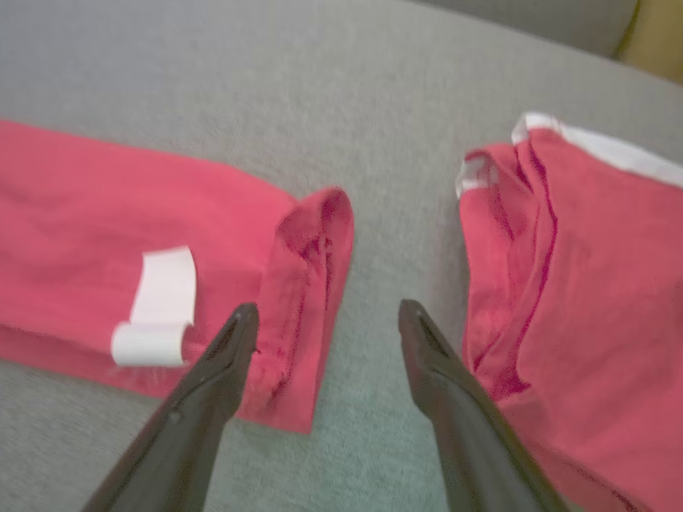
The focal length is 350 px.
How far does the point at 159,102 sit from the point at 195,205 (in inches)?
3.54

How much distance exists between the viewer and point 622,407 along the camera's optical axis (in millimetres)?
138

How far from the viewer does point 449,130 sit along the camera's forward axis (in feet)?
0.704

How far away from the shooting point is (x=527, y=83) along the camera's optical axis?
24.2 cm

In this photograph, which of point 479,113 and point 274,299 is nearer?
point 274,299

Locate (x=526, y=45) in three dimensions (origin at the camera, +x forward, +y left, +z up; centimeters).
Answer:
(26.5, -13.3, 15.0)

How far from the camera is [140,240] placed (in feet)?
0.511

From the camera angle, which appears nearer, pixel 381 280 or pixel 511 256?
pixel 511 256

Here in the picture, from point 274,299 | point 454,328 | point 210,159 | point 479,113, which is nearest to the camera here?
point 274,299

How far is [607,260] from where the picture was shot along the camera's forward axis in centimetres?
14.3

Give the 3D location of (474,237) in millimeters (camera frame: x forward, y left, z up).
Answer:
(149, -55, 8)

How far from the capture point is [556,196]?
0.471 feet

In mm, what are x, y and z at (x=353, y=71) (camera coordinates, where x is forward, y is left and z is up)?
(229, -7, 115)

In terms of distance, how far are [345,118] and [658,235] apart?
0.164 metres

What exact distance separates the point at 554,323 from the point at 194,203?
0.509 feet

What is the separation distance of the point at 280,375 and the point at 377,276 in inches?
2.68

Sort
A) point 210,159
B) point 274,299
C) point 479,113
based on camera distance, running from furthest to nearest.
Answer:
point 479,113, point 210,159, point 274,299

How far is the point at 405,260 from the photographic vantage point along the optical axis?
180mm

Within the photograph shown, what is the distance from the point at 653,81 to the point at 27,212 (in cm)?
41.8

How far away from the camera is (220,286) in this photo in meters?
0.148

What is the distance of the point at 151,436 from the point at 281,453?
10.2 centimetres

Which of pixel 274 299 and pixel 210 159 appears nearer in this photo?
pixel 274 299

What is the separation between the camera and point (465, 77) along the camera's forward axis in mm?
237
